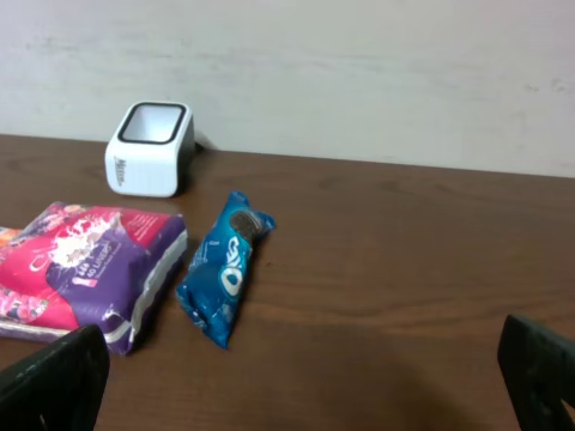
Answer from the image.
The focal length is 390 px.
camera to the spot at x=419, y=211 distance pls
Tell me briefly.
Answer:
Somewhere near 47.7 centimeters.
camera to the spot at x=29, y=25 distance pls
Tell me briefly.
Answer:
Somewhere near 54.7 centimeters.
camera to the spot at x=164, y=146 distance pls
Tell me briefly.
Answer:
Somewhere near 46.1 centimeters.
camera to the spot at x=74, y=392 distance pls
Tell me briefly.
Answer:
Somewhere near 8.0 centimeters.
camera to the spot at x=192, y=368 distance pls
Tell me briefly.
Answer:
Somewhere near 27.9 centimeters.
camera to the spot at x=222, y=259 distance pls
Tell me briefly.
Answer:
Somewhere near 34.0 centimeters.
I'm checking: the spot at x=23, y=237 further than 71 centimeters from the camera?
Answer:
no
